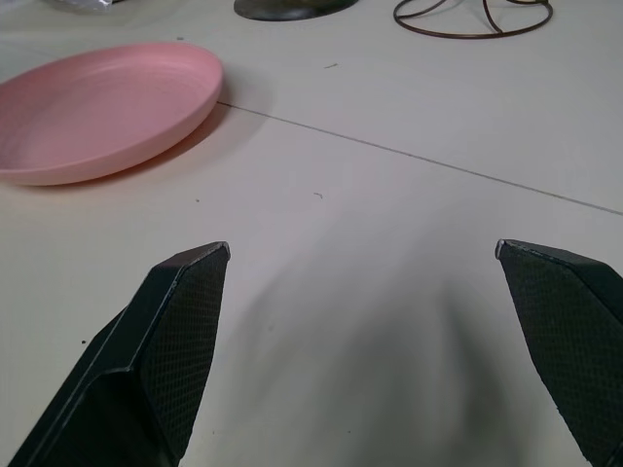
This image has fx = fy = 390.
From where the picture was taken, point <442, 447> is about 12.3 centimeters away.
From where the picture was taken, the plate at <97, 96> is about 33.7 centimeters away.
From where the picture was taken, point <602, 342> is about 6.5 centimeters away.
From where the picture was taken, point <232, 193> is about 23.0 centimeters away.
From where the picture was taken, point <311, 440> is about 12.6 centimeters away.
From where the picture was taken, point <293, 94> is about 31.6 centimeters away.
